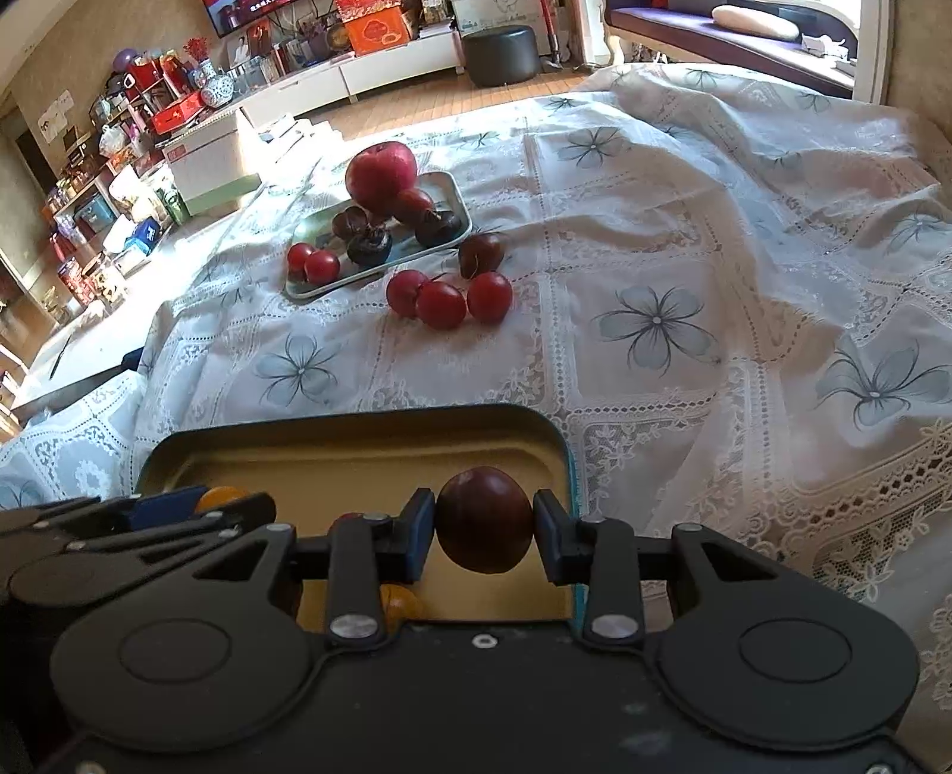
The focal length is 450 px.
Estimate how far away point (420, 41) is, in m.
2.00
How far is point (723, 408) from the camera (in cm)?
18.5
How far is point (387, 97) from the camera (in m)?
2.20
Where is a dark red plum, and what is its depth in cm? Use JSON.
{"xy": [484, 520], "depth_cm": 12.1}
